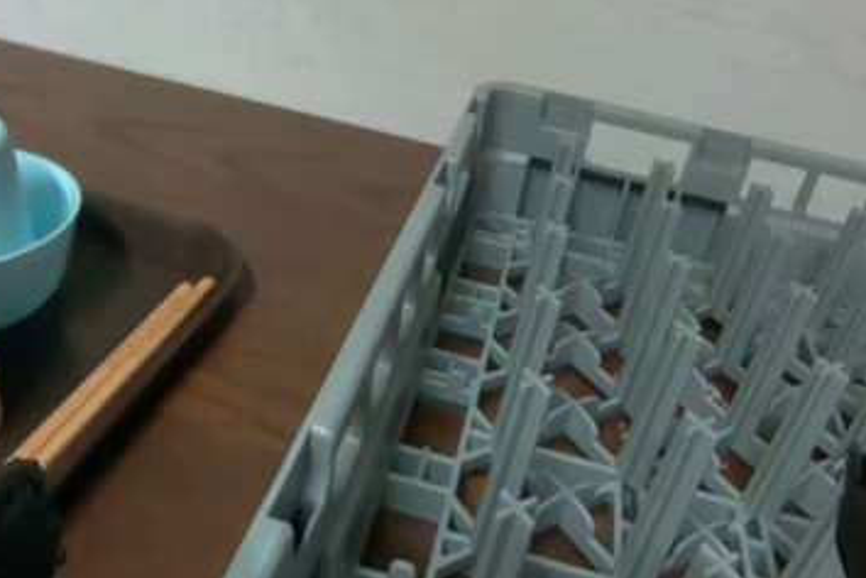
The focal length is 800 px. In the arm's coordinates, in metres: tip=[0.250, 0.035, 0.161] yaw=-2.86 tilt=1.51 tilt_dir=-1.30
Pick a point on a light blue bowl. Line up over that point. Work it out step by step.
Light blue bowl: pixel (15, 277)
Spot straight below the gripper: below the picture
Error right in the picture: about -0.162 m
Error up in the picture: about 0.223 m
Picture right, in the arm's axes = (cos(yaw), sin(yaw)) = (cos(-2.86), sin(-2.86)) = (-0.961, -0.278)
Picture up, in the arm's axes = (-sin(yaw), cos(yaw)) = (0.278, -0.961)
Move = error right * picture right + error up * picture up = -0.162 * (-0.961, -0.278) + 0.223 * (0.278, -0.961) = (0.218, -0.169) m
Goal = tip + move = (0.250, 0.035) + (0.218, -0.169) = (0.468, -0.134) m
Length of the move = sqrt(0.218^2 + (-0.169)^2) = 0.276 m
Already lined up (within 0.02 m)? 0.276 >= 0.02, so no
